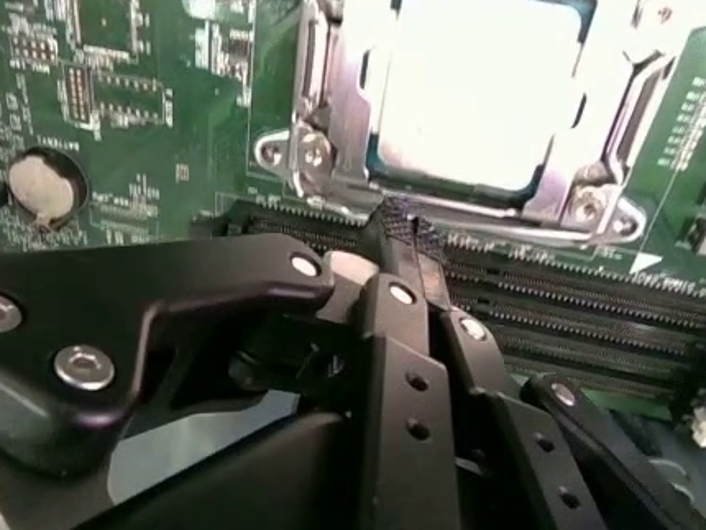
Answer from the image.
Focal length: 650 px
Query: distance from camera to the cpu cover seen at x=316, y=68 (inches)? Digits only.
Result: 6.1
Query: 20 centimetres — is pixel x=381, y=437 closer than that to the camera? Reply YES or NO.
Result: YES.
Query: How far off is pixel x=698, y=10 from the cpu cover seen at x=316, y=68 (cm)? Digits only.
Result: 8.3
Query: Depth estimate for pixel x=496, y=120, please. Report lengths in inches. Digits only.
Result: 6.0
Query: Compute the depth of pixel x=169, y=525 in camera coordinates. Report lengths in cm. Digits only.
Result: 6.2
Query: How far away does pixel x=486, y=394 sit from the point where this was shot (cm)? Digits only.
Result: 10.1
